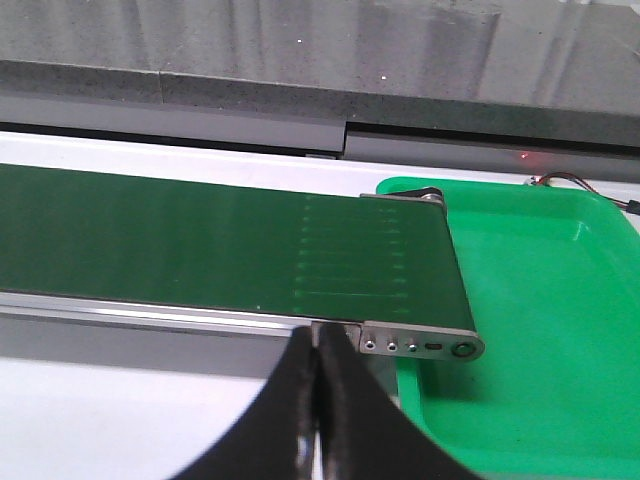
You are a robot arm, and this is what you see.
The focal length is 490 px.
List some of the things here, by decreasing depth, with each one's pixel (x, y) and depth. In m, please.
red and black wire: [631, 206]; 0.579 m
green plastic tray: [551, 276]; 0.481 m
green metal device: [76, 246]; 0.362 m

